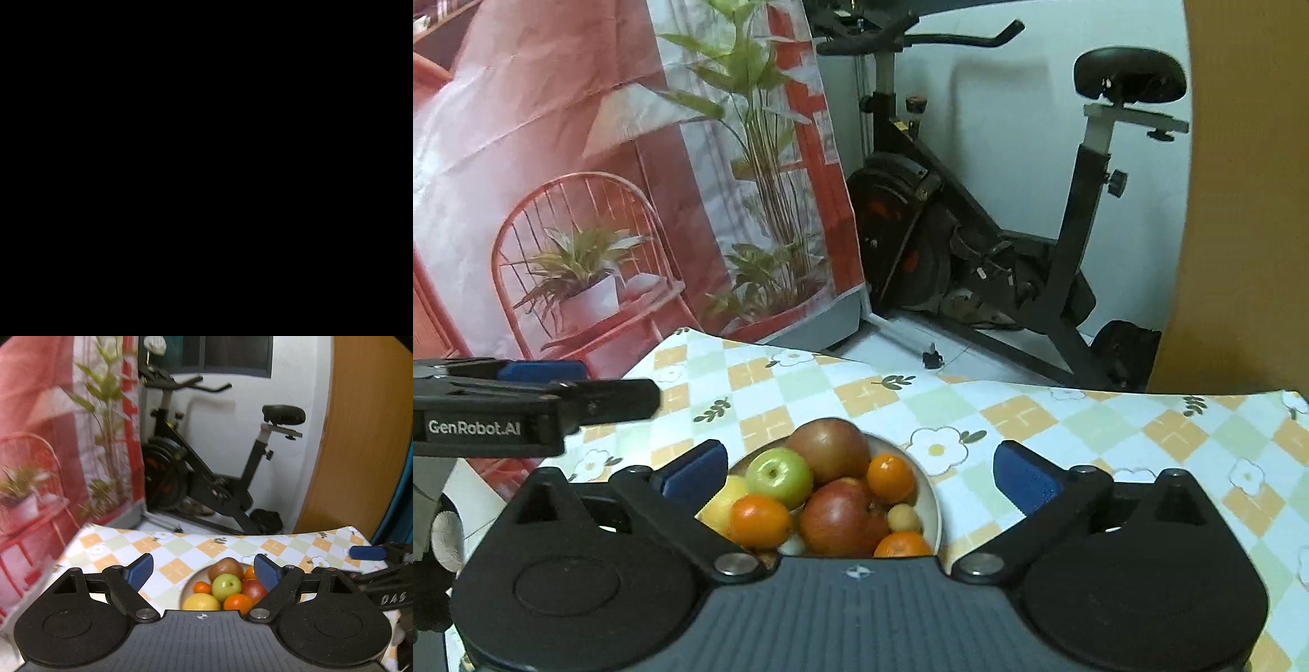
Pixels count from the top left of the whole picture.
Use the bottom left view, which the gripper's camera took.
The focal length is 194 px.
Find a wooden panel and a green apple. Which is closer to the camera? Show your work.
Wooden panel: at (362, 440), depth ≈ 39.0 cm
Green apple: at (227, 585), depth ≈ 27.4 cm
Compare the depths: 27.4 < 39.0
Closer to the camera: green apple
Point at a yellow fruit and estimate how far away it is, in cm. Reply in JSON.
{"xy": [202, 602], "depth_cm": 27.0}
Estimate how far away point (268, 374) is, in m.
0.878
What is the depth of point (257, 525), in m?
1.149
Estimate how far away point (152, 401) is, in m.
1.222
